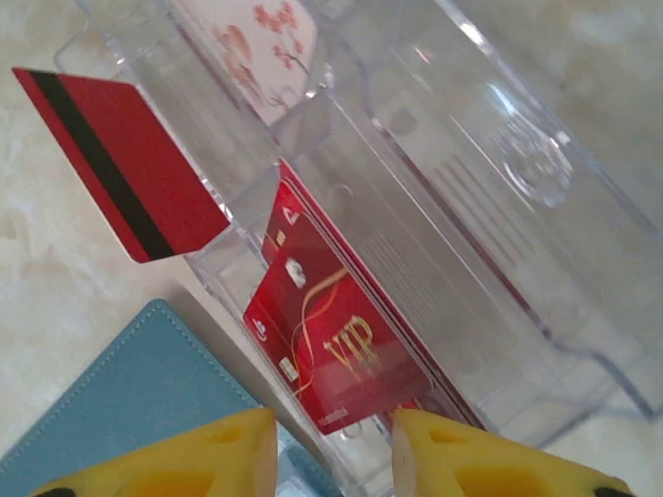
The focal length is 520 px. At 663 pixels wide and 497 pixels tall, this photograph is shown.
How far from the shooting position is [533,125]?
196 millimetres

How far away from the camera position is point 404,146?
20.3 centimetres

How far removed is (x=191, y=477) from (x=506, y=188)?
160 millimetres

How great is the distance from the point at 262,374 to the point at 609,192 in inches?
5.75

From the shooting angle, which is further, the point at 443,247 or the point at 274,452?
the point at 443,247

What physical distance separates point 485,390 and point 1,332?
0.20 m

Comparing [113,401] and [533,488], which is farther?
[113,401]

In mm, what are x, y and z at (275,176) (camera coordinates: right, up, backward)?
(-22, 29, -210)

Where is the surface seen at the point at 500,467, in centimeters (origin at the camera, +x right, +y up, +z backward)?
(2.3, -3.0, -7.1)

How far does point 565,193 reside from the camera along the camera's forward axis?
19.2cm

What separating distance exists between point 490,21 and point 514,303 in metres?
0.11

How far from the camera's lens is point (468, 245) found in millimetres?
196

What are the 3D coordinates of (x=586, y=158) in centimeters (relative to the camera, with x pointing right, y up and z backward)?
(9.5, 3.3, -19.2)

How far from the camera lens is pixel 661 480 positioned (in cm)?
17.7

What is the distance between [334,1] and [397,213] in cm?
9.3

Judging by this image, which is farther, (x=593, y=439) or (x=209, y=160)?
(x=209, y=160)

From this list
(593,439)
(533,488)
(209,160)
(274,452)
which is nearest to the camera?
(533,488)

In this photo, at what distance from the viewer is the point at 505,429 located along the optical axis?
18.7 cm

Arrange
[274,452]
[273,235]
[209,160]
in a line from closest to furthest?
1. [274,452]
2. [273,235]
3. [209,160]

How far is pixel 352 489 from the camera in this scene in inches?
7.53

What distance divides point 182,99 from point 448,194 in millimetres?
118

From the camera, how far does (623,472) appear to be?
0.18 metres

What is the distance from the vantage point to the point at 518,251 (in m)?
0.19
